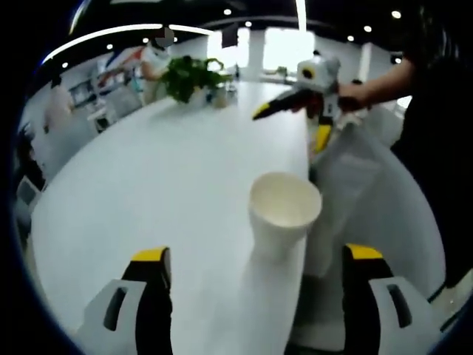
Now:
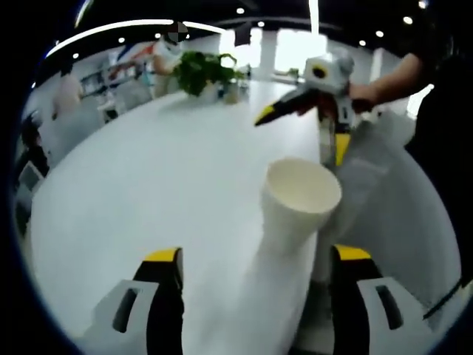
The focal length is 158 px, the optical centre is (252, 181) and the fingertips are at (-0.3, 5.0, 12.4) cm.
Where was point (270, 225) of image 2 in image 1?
[259, 237]
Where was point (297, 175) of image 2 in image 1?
[279, 189]
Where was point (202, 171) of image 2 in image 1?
[193, 181]
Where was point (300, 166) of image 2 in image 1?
[283, 181]
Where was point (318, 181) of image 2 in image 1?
[301, 194]
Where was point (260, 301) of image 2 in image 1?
[255, 304]
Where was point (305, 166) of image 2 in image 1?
[288, 181]
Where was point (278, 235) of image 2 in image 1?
[266, 246]
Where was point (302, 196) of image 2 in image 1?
[286, 210]
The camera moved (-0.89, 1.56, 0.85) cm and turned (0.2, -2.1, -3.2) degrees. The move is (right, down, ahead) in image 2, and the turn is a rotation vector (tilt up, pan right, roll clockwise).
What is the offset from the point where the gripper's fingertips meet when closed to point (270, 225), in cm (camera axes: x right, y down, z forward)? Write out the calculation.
Same point in image 1: (259, 237)
Lens distortion: too large to triangulate
Estimated depth: about 15.2 cm
Right of the camera = (x - centre x) * depth / focal length = (270 - 252) * 15.2 / 158 = 1.7 cm
Down from the camera = (y - centre y) * depth / focal length = (225 - 181) * 15.2 / 158 = 4.2 cm
Offset = (right, down, depth) - fingertips = (1.7, 4.2, 15.2) - (-0.3, 5.0, 12.4) = (2.0, -0.8, 2.8) cm
Between the fingers? no
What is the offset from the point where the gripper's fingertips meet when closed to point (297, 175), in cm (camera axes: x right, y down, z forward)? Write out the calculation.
Same point in image 1: (279, 189)
Lens distortion: small
Corrected for the turn = (279, 189) rotated by (-0.2, 2.1, 3.2) degrees = (284, 191)
Shift in y = 191 - 175 = 16 px
Pixels from centre = 191 - 181 = 10 px
Depth = (focal length * move down - pixels from centre * move ahead) / shift = (158 * 1.56 - 10 * 0.85) / 16 = (246.48 - 8.5) / 16 = 237.98 / 16 = 14.9 cm
Right of the camera: about 4.4 cm
Down from the camera: about -0.6 cm
Offset = (right, down, depth) - fingertips = (4.4, -0.6, 14.9) - (-0.3, 5.0, 12.4) = (4.7, -5.6, 2.5) cm
Between the fingers? no
